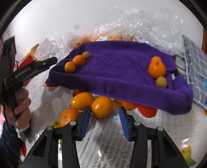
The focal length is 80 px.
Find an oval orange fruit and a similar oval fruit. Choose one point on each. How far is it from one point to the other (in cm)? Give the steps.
Oval orange fruit: pixel (102, 106), depth ≈ 11.2 cm
Similar oval fruit: pixel (82, 99), depth ≈ 12.2 cm
Difference in the image plane ≈ 3.3 cm
Depth difference = 12.2 − 11.2 = 1.0 cm
Straight-line distance = √(difference in the image plane² + depth difference²) = √(3.3² + 1.0²) = 3.4 cm
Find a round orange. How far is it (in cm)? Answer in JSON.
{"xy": [69, 116], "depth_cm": 10.2}
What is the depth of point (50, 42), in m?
0.419
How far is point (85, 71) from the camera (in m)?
0.207
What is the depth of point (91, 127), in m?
0.117
